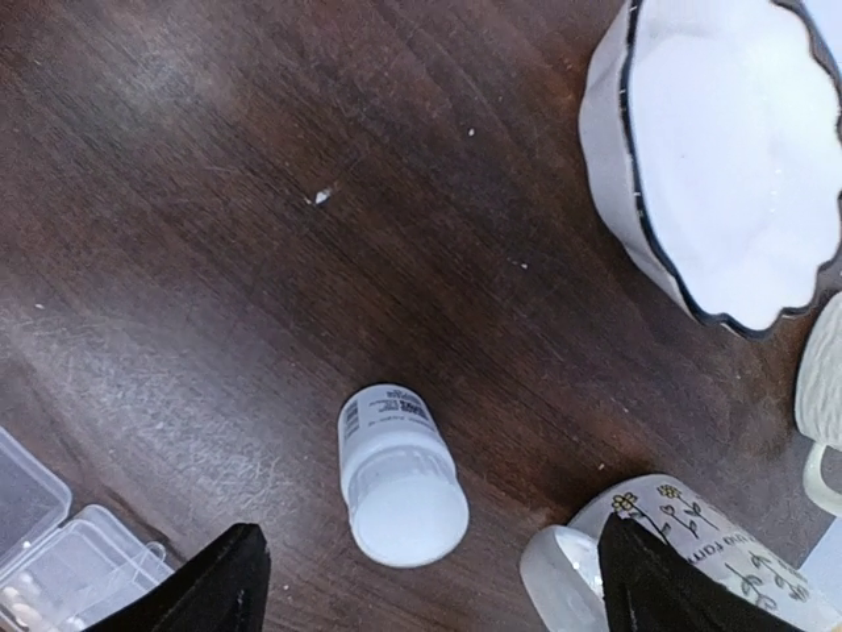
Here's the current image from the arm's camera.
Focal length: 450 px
To drag the flowered mug away from the small white bottle at pixel x=404, y=497, should I pull it leftward in the picture?
Answer: No
If this photo were flipped top-to-bottom, on which side would the flowered mug appear, left or right?
Answer: Right
If a second camera were placed far out along the first camera's view direction, facing back at it, which object would it see as closer, the flowered mug or the small white bottle at pixel x=404, y=497?
Answer: The flowered mug
